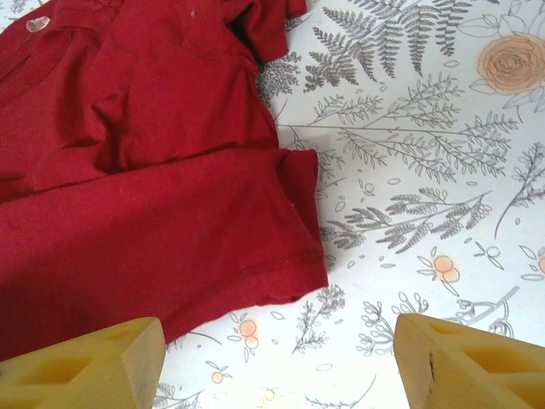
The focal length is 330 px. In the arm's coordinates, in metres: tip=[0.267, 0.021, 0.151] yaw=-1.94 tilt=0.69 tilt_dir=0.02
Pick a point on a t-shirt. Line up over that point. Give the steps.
T-shirt: at (154, 199)
Spot straight below the gripper: (338, 294)
Offset right in the image ~ -0.126 m
Offset up in the image ~ 0.068 m
Image right, in the arm's axes = (cos(yaw), sin(yaw)) = (cos(-1.94), sin(-1.94)) = (-0.361, -0.933)
Image up, in the arm's axes = (-sin(yaw), cos(yaw)) = (0.933, -0.361)
Move = offset right * image right + offset up * image up = -0.126 * (-0.361, -0.933) + 0.068 * (0.933, -0.361) = (0.109, 0.093) m
Target = tip + move = (0.267, 0.021) + (0.109, 0.093) = (0.376, 0.114) m
Distance to move = sqrt(0.109**2 + 0.093**2) = 0.143 m
Lined up already (within 0.02 m)? 0.143 >= 0.02, so no
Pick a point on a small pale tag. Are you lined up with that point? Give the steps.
Small pale tag: at (37, 25)
Spot straight below the gripper: (338, 294)
Offset right in the image ~ -0.296 m
Offset up in the image ~ 0.269 m
Image right, in the arm's axes = (cos(yaw), sin(yaw)) = (cos(-1.94), sin(-1.94)) = (-0.361, -0.933)
Image up, in the arm's axes = (-sin(yaw), cos(yaw)) = (0.933, -0.361)
Move = offset right * image right + offset up * image up = -0.296 * (-0.361, -0.933) + 0.269 * (0.933, -0.361) = (0.358, 0.179) m
Target = tip + move = (0.267, 0.021) + (0.358, 0.179) = (0.625, 0.200) m
Distance to move = sqrt(0.358**2 + 0.179**2) = 0.400 m
Lined up (within 0.02 m)? 0.400 >= 0.02, so no
